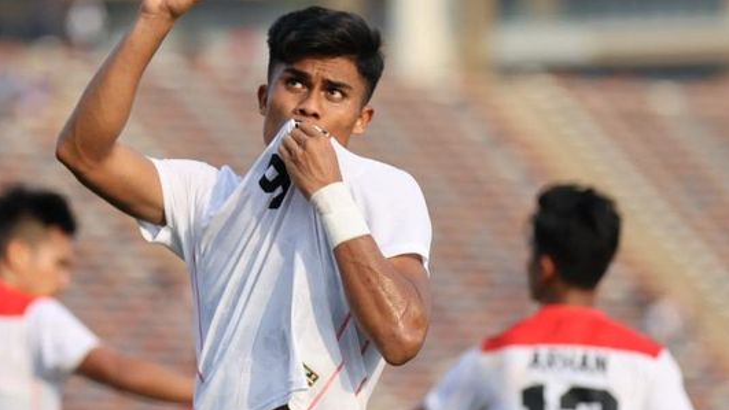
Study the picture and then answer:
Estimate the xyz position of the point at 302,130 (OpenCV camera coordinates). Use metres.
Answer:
(-0.13, -0.16, 10.84)

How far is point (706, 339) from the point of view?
6750cm

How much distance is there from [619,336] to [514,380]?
0.34 meters

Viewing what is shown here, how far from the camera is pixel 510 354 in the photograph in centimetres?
1521

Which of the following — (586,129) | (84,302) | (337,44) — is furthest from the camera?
(586,129)

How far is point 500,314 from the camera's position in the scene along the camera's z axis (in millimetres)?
66522

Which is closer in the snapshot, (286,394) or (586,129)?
(286,394)

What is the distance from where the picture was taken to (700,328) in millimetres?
67810

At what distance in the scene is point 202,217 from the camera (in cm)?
1154

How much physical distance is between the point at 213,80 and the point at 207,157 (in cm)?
594

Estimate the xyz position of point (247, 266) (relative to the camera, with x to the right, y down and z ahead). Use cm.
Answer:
(-26, 14, 1141)

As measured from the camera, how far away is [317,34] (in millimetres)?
11082

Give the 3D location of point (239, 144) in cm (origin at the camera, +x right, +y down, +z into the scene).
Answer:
(-172, -83, 7074)

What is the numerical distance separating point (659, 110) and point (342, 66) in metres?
68.0

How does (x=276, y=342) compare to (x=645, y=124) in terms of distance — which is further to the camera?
(x=645, y=124)

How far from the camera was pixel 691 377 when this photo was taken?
65.4m

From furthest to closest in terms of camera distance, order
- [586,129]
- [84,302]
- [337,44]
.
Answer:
1. [586,129]
2. [84,302]
3. [337,44]

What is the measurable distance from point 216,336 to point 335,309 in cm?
33

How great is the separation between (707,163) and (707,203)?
234 centimetres

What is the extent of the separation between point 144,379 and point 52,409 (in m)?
0.79

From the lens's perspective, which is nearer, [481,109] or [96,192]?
[96,192]

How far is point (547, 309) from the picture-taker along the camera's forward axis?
15.2 m

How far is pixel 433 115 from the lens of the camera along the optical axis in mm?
76039
